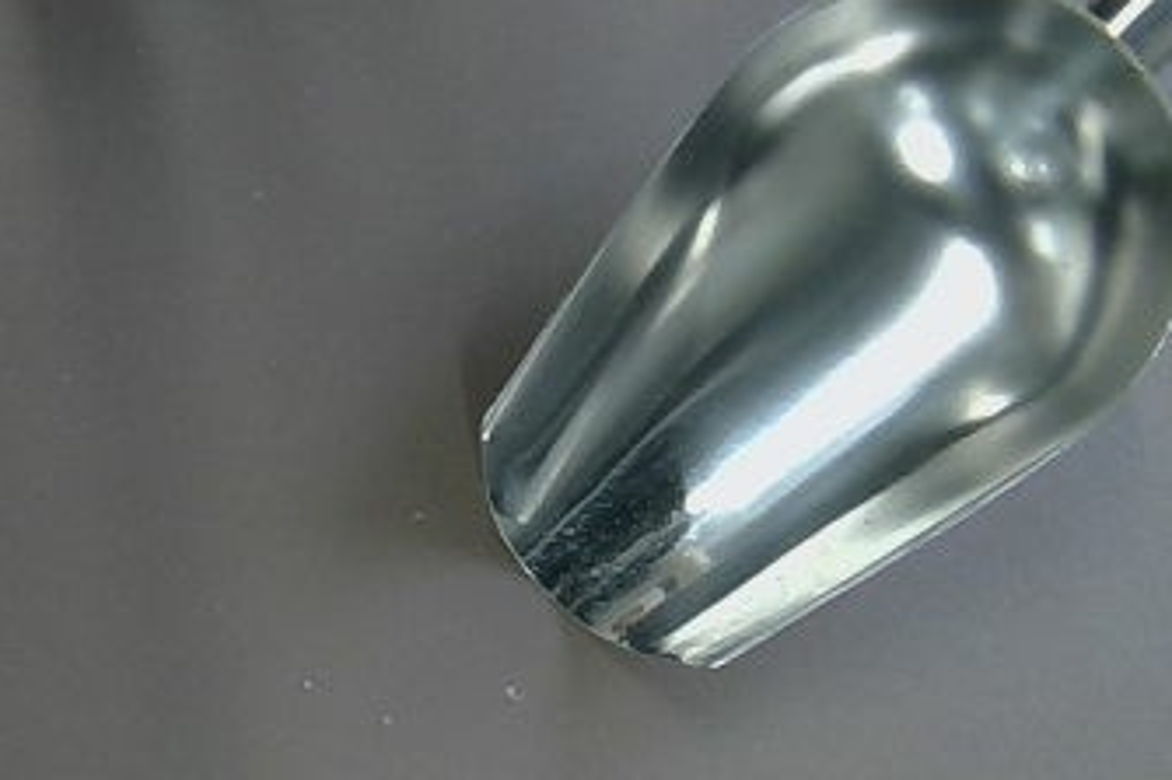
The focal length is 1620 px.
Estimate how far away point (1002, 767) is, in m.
0.344
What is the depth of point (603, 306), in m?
0.322
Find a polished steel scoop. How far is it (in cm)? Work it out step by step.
Location: (844, 299)
Edge pixels: (798, 15), (1171, 321)
Span in the image = sqrt((1171 - 798)**2 + (321 - 15)**2) = 482 px
True span ~ 9.4 cm
Distance from the camera = focal length * true span / span in the image = 1620 * 9.4 / 482 = 31.6 cm
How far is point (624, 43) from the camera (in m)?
0.346
